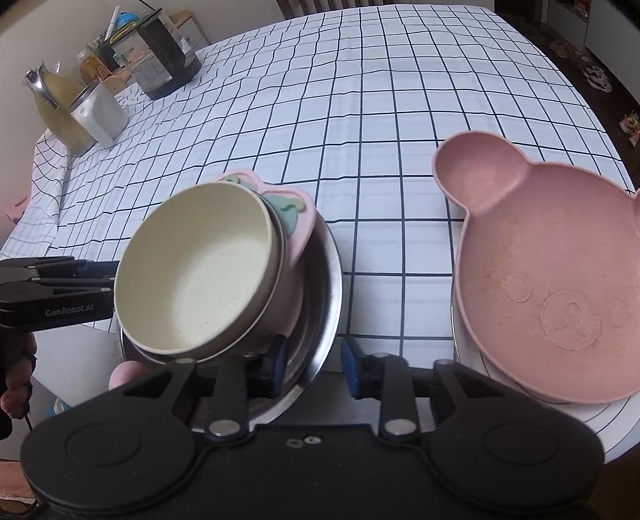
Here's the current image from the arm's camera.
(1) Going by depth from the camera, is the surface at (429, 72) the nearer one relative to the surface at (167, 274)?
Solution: No.
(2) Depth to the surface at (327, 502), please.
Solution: 1.5 inches.
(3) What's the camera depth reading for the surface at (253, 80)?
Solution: 15.5 inches.
